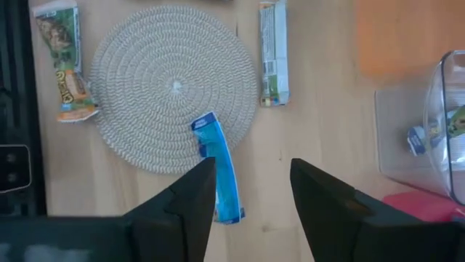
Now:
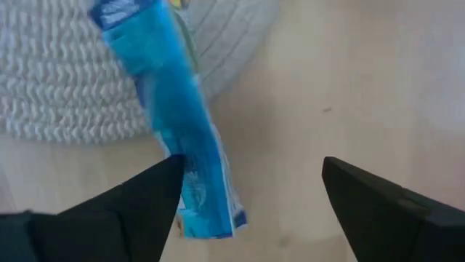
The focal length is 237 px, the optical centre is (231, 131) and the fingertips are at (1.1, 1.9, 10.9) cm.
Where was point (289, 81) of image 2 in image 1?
[261, 146]
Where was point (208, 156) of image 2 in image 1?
[229, 177]
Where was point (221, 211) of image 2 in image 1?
[235, 204]
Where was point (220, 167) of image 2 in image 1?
[234, 182]
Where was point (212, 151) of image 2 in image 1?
[231, 174]
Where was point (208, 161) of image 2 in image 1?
[228, 178]
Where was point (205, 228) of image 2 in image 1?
[227, 213]
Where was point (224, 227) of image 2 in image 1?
[236, 213]
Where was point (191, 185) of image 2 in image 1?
[221, 190]
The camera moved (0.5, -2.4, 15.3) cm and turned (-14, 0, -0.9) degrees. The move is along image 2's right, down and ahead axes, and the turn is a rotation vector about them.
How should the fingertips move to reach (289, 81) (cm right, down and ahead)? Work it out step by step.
Match in image 1: (261, 146)
Lens distortion: small
With the camera's turn undone = (261, 146) rotated by (14, 0, 0.9) degrees = (262, 88)
Shift in x = 262 − 289 = -27 px
Pixels from centre = 262 − 231 = 31 px
Depth = (focal length × move right − pixels from centre × move ahead) / shift = (237 × 0.5 − 31 × 15.3) / (-27) = (118.5 − 474.3) / (-27) = -355.8 / (-27) = 13.2 cm
Right of the camera = (x − centre x) × depth / focal length = (289 − 231) × 13.2 / 237 = 3.2 cm
Down from the camera = (y − centre y) × depth / focal length = (81 − 131) × 13.2 / 237 = -2.8 cm
From the fingertips = (right, down, depth) − fingertips = (3.2, -2.8, 13.2) − (1.1, 1.9, 10.9) = (2.1, -4.7, 2.3) cm
Between the fingers? no
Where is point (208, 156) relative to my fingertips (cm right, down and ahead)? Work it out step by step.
Match in image 1: (229, 177)
Lens distortion: small
With the camera's turn undone = (229, 177) rotated by (14, 0, 0.9) degrees = (229, 118)
Shift in y = 118 − 156 = -38 px
Pixels from centre = 118 − 131 = -13 px
Depth = (focal length × move down − pixels from centre × move ahead) / shift = (237 × (-2.4) − (-13) × 15.3) / (-38) = (-568.8 − (-198.9)) / (-38) = -369.9 / (-38) = 9.7 cm
Right of the camera = (x − centre x) × depth / focal length = (208 − 231) × 9.7 / 237 = -0.9 cm
Down from the camera = (y − centre y) × depth / focal length = (156 − 131) × 9.7 / 237 = 1.0 cm
From the fingertips = (right, down, depth) − fingertips = (-0.9, 1.0, 9.7) − (1.1, 1.9, 10.9) = (-2.0, -0.9, -1.2) cm
Between the fingers? maybe
